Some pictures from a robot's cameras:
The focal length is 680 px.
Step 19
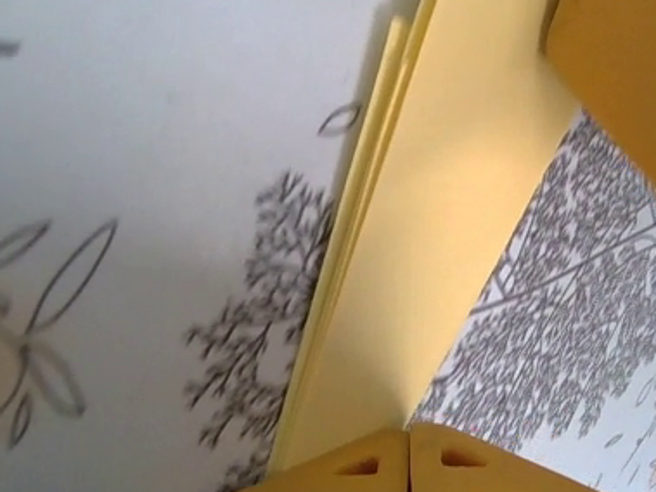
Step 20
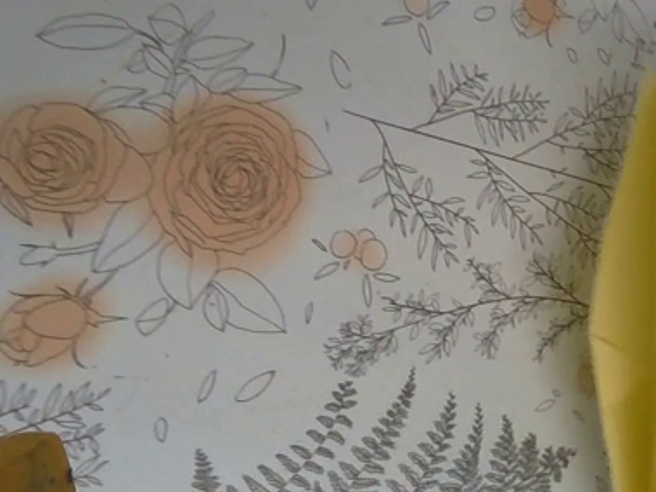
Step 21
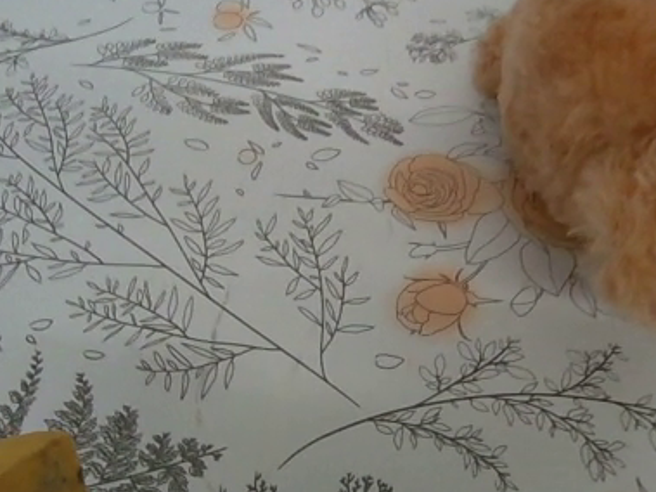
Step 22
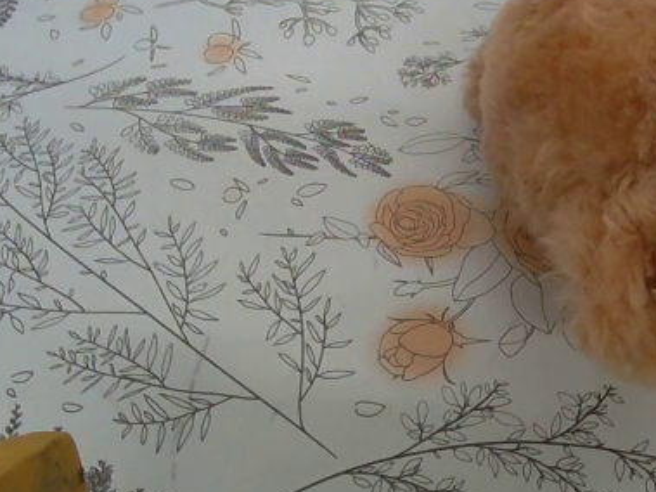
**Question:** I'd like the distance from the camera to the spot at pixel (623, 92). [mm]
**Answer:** 119 mm.

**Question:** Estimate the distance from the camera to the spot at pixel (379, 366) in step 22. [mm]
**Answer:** 171 mm.

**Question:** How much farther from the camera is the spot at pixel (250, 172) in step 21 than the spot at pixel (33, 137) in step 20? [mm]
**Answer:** 45 mm.

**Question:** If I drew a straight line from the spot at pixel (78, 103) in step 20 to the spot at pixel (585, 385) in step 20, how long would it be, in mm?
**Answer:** 196 mm.

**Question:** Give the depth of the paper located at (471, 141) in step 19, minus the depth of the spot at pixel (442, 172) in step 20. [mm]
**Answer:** -126 mm.

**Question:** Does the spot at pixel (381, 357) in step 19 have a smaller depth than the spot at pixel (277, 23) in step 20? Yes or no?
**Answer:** Yes.

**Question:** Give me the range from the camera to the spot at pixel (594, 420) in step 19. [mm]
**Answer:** 144 mm.

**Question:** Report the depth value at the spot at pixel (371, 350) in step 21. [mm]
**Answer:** 173 mm.

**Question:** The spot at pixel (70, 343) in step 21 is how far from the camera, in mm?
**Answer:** 177 mm.

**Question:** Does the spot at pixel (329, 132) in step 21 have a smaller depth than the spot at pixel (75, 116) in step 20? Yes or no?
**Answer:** No.

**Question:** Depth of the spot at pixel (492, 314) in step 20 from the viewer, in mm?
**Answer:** 226 mm.

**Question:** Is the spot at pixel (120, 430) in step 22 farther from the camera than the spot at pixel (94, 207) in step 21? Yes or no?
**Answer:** No.

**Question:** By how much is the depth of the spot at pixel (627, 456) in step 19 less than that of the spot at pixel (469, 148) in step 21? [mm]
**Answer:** 46 mm.

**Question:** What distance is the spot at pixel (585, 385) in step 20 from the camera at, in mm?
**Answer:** 249 mm.

